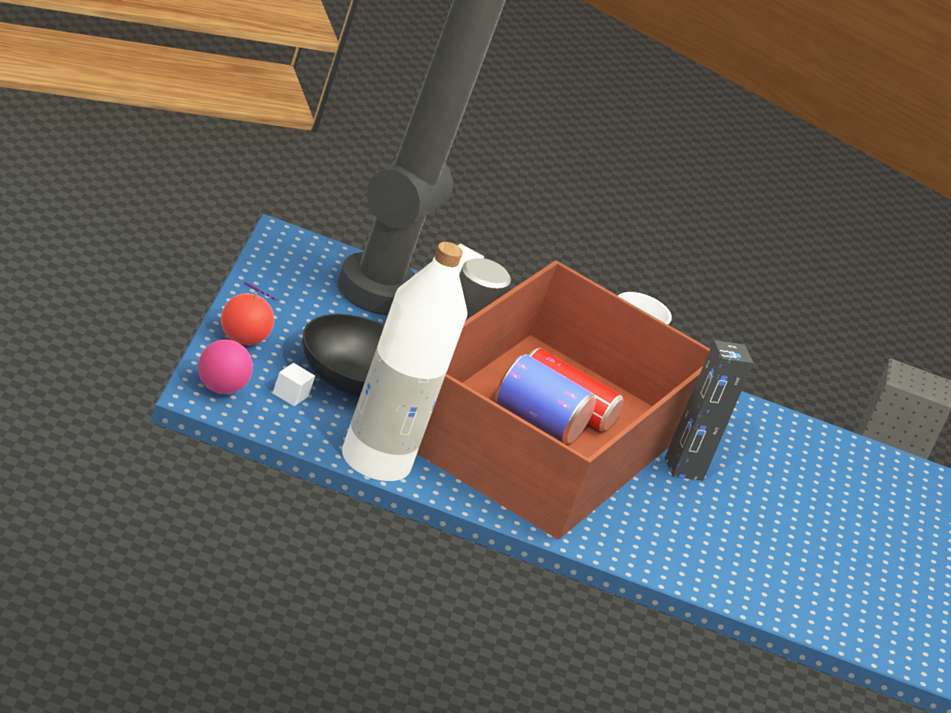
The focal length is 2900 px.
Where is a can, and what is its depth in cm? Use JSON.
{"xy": [545, 398], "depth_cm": 366.2}
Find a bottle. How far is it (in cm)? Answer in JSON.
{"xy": [407, 370], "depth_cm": 342.5}
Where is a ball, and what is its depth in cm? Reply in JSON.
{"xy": [225, 367], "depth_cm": 351.6}
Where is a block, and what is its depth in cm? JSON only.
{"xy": [293, 384], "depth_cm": 357.3}
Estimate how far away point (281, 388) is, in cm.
358.4
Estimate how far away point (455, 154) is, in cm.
574.9
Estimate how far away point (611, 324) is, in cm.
382.5
